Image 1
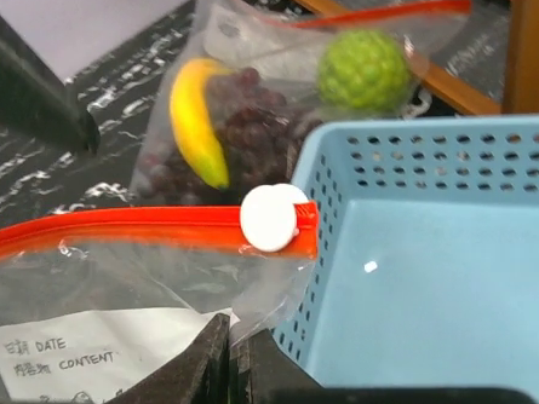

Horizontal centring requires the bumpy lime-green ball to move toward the left.
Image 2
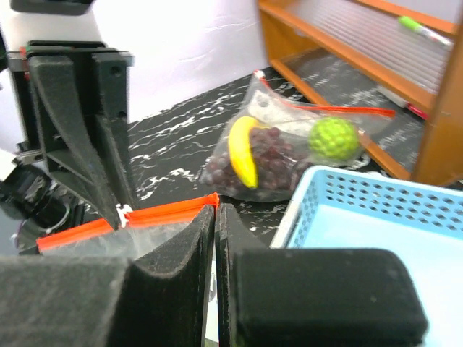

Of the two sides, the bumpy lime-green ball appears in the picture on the right.
